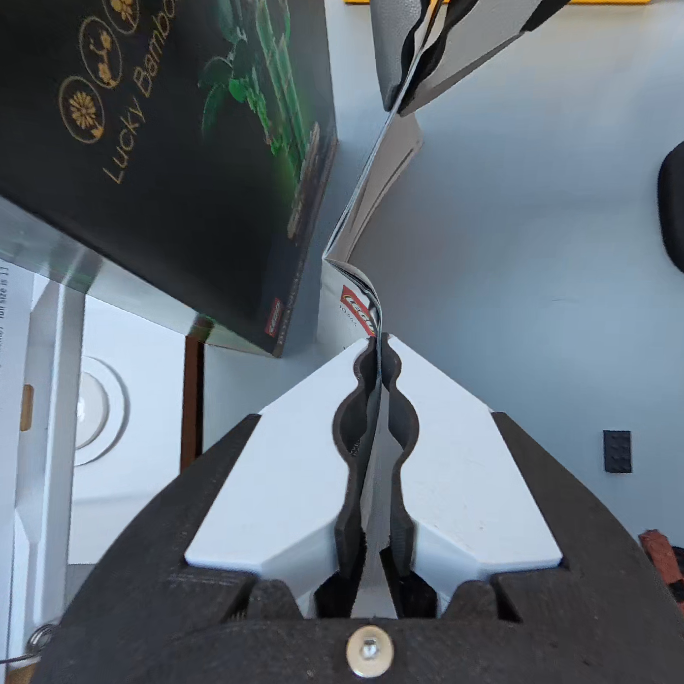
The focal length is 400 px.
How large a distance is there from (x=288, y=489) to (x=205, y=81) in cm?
12.9

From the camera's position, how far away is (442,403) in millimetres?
96

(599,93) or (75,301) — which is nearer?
(75,301)

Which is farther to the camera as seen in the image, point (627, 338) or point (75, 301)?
point (627, 338)

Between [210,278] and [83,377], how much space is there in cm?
21.3

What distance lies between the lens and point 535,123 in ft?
1.100

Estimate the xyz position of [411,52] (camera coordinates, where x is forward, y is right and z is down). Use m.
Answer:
(0.163, 0.028, -0.111)

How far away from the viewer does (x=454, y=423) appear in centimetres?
8.9

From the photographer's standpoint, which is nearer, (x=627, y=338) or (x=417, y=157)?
(x=627, y=338)

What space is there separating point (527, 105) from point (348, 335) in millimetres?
302

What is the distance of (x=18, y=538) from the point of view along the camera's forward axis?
0.169 metres

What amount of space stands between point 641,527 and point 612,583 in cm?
30.8

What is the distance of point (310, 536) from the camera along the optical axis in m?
0.066

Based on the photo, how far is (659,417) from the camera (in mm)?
285

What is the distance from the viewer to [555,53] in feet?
1.129

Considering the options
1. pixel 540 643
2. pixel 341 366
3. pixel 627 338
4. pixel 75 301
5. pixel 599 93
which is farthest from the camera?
pixel 599 93

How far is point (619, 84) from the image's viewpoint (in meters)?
0.334

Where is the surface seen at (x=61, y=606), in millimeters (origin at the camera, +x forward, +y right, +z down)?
(171, -117, 113)

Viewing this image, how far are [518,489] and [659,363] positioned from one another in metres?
0.312

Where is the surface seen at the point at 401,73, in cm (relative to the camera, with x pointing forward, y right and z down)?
(16.7, 2.5, -10.6)

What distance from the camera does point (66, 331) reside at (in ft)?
0.612

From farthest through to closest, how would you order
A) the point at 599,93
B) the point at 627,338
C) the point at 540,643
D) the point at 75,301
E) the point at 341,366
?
the point at 599,93 > the point at 627,338 > the point at 75,301 > the point at 341,366 > the point at 540,643

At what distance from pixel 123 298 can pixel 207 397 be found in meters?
0.157
